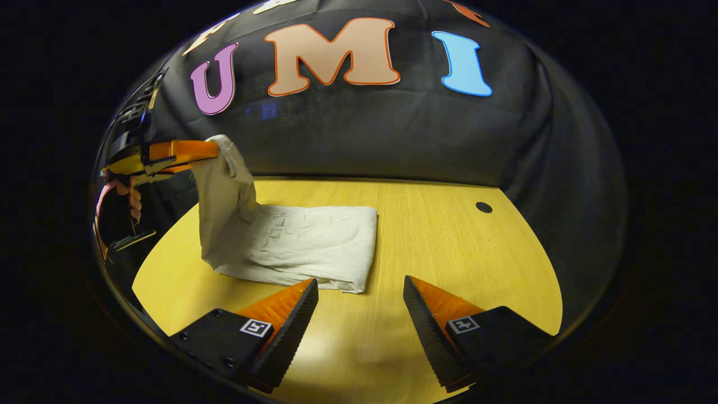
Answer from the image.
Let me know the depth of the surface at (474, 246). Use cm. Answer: That's 32.2 cm.
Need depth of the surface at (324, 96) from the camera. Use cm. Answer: Looks like 37.7 cm.
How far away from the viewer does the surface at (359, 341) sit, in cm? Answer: It's 18.4 cm away.
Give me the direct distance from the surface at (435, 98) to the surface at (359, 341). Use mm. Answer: roughly 590 mm
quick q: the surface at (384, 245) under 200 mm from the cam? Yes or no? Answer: no
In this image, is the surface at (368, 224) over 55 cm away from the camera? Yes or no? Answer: no
